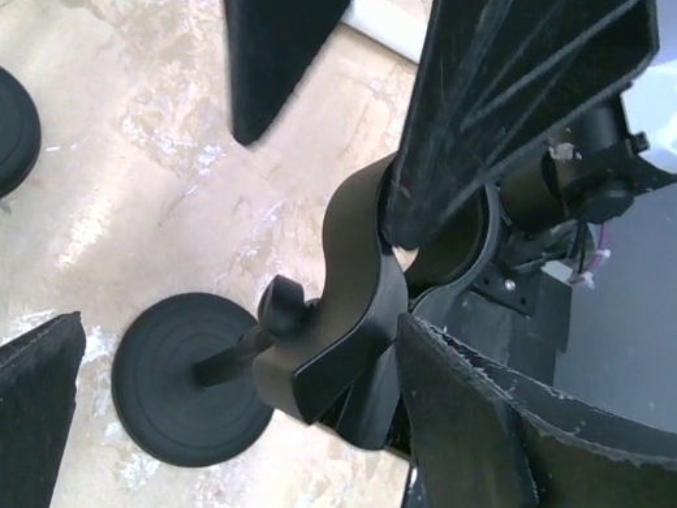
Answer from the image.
In camera coordinates, pixel column 121, row 134 has a depth of 39 centimetres.
The distance from the camera to pixel column 570, row 39 is 14 centimetres.
The distance between the lens and pixel column 250, row 84 is 19 centimetres.
Depth-wise, pixel column 31, row 107 exceeds pixel column 336, row 390 by 20 centimetres.
